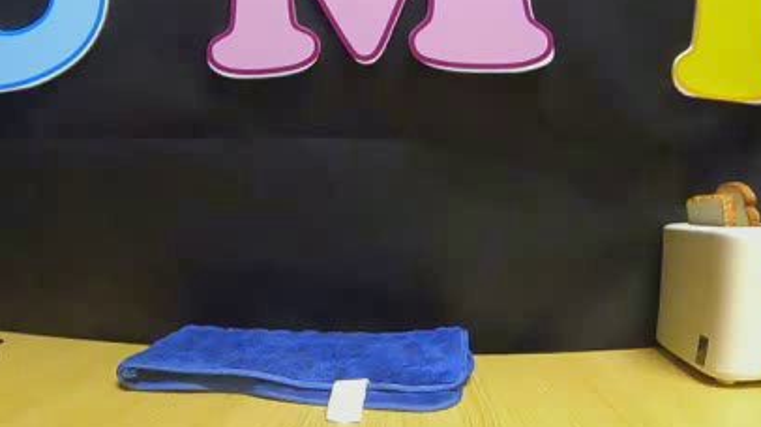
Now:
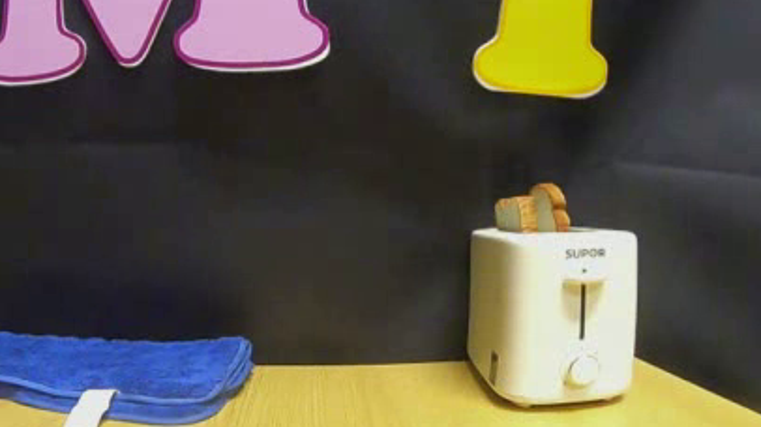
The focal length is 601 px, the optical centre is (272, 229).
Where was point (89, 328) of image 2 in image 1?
[300, 321]
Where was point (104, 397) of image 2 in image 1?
[358, 388]
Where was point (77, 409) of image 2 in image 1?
[333, 400]
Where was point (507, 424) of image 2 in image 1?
[719, 400]
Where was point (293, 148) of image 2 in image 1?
[518, 147]
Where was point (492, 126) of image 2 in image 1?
[684, 129]
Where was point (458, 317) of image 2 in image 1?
[648, 307]
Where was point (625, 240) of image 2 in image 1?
out of view
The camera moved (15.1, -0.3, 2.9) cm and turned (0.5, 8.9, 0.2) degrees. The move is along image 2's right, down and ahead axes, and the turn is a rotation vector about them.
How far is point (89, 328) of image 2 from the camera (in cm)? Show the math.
In image 1: (300, 321)
Lens distortion: too large to triangulate
Depth by eye ≈ 69.0 cm
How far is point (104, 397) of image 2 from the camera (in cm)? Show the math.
In image 1: (358, 388)
Lens distortion: too large to triangulate
Depth by eye ≈ 52.3 cm
